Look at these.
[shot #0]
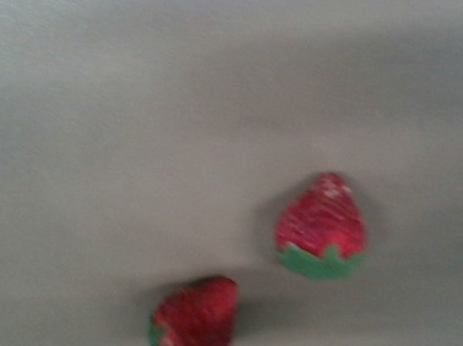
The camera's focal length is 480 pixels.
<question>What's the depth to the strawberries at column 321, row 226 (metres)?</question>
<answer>About 0.156 meters</answer>
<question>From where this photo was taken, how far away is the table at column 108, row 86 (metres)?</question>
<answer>About 0.167 meters</answer>
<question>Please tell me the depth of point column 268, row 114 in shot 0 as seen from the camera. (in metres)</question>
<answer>About 0.168 meters</answer>
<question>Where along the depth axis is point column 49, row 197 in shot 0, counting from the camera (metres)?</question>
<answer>About 0.181 meters</answer>
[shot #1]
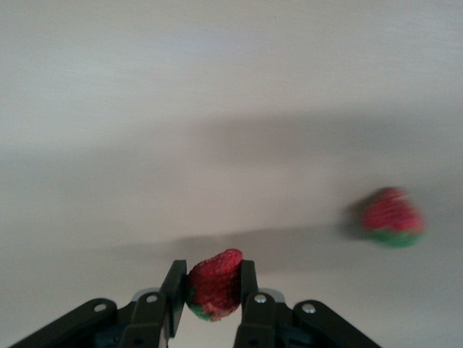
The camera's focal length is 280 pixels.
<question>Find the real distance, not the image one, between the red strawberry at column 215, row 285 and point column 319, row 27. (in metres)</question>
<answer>About 0.152 meters</answer>
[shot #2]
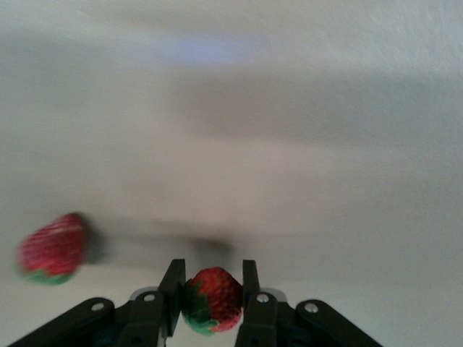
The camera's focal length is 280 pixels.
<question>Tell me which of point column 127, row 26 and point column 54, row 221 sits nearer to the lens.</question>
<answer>Point column 127, row 26</answer>
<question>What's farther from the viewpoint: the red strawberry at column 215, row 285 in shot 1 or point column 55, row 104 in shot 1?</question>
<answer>Point column 55, row 104 in shot 1</answer>
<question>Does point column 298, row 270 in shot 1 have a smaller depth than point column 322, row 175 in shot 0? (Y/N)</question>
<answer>N</answer>
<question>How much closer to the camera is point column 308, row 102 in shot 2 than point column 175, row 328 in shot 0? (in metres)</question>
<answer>0.037 meters</answer>
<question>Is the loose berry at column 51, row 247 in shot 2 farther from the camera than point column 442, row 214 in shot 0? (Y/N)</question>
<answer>N</answer>
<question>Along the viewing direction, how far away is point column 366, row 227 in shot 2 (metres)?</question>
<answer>About 0.164 meters</answer>
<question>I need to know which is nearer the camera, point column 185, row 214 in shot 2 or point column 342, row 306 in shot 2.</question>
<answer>Point column 185, row 214 in shot 2</answer>
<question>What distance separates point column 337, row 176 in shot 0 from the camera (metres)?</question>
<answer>About 0.170 meters</answer>
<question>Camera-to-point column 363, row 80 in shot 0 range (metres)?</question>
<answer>About 0.163 meters</answer>
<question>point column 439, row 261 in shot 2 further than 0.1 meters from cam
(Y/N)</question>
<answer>Y</answer>
